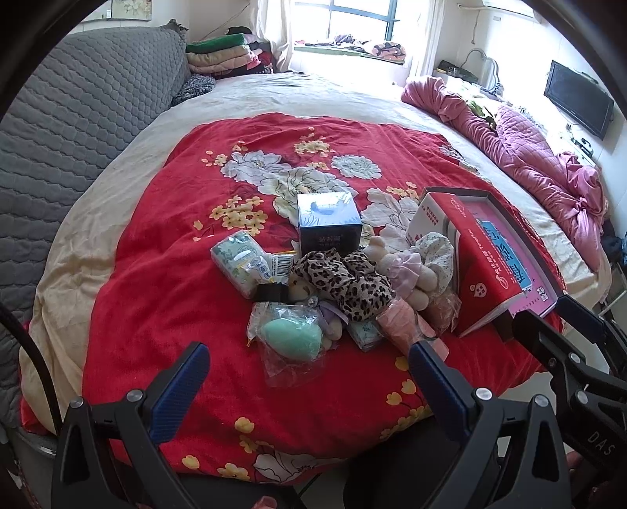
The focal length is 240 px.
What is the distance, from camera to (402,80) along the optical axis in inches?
84.26

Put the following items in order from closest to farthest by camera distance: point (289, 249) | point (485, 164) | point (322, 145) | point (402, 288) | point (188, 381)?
point (188, 381) < point (402, 288) < point (289, 249) < point (322, 145) < point (485, 164)

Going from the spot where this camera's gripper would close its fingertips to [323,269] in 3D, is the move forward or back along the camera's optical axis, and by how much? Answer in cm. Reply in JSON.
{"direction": "forward", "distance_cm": 10.7}

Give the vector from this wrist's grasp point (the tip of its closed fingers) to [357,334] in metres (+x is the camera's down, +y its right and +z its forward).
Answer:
(0.027, 0.047, 0.106)

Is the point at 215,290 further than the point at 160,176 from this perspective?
No

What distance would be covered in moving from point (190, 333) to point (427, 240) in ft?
0.970

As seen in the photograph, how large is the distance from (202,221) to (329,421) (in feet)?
1.067

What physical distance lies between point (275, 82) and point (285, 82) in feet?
0.198

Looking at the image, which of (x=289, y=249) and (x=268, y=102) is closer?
(x=289, y=249)

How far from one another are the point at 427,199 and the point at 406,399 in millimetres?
252

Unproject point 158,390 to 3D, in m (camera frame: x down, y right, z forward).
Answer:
(0.042, -0.055, 0.067)

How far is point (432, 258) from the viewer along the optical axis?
250 millimetres

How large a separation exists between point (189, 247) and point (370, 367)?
0.890ft

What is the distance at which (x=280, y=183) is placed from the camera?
0.417m

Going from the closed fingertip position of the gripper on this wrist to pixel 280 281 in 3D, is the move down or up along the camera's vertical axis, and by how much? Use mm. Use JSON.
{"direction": "up", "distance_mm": 26}

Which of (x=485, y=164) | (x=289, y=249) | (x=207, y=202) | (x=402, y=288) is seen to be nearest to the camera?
(x=402, y=288)

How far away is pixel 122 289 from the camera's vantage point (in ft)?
0.803

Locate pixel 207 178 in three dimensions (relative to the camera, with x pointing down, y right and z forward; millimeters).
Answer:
(-188, -204, 416)

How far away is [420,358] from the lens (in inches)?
3.83

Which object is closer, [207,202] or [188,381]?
[188,381]

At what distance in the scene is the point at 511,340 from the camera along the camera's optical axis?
0.828 ft

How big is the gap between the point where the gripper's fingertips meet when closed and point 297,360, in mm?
97

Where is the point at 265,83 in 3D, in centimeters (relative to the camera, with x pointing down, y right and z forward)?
(-107.9, -26.2, 103.1)

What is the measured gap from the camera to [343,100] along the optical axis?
856mm

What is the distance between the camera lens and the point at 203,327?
24.7 cm

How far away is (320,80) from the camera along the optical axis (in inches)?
45.57

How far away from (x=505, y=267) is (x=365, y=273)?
185 mm
